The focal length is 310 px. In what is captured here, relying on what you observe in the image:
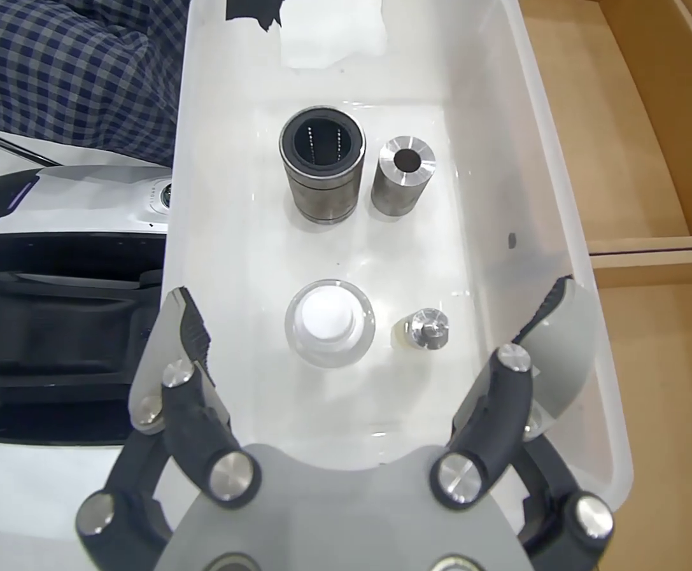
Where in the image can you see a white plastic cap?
[328,323]

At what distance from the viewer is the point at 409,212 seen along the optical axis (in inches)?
9.60

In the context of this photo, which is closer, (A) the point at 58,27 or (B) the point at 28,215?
(A) the point at 58,27

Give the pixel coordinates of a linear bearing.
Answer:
(322,166)

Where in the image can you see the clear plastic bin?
(523, 102)

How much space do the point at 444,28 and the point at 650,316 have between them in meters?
0.28

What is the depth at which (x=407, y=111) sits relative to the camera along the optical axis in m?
0.26

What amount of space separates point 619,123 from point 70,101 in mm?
635

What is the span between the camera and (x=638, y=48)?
0.26 metres

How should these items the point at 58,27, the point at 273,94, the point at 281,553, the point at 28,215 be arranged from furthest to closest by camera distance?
the point at 28,215 → the point at 58,27 → the point at 273,94 → the point at 281,553

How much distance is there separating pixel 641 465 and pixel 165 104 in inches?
26.21

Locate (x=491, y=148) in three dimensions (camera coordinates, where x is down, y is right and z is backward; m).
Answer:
(-0.095, 0.100, -0.199)

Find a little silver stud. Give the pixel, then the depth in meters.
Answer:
(428,329), 0.176 meters

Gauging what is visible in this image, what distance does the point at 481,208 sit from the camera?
22.1 cm

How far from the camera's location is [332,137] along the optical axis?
19.0 cm

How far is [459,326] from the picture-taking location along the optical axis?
228 millimetres

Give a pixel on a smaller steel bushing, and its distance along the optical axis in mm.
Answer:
[403,177], 193 mm

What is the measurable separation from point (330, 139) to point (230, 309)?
0.450 feet

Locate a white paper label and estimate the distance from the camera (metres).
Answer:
(330, 29), 0.194 metres

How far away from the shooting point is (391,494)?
57 mm

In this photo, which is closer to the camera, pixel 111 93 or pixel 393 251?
pixel 393 251

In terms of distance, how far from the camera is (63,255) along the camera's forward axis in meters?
0.52

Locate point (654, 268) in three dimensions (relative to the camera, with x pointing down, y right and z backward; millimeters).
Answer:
(-10, 198, -175)
